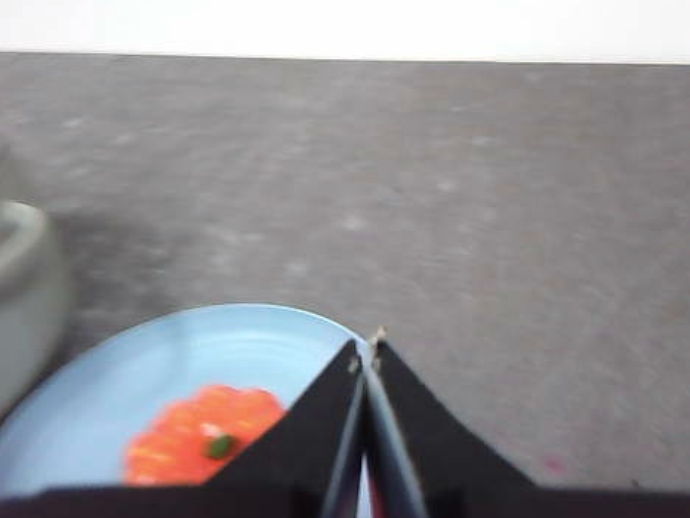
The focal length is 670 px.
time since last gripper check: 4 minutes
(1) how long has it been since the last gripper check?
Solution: 4 minutes
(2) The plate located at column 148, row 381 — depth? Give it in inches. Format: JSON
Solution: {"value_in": 15.1}
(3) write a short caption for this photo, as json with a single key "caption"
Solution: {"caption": "a dark gripper reaching over a light blue plate with a bumpy orange-red object on it"}
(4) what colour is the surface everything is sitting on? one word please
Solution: grey
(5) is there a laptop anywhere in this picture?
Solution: no, there isn't
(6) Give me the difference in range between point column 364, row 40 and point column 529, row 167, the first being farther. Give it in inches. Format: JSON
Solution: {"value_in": 9.3}
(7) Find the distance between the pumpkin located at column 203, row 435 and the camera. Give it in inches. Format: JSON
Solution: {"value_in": 11.2}
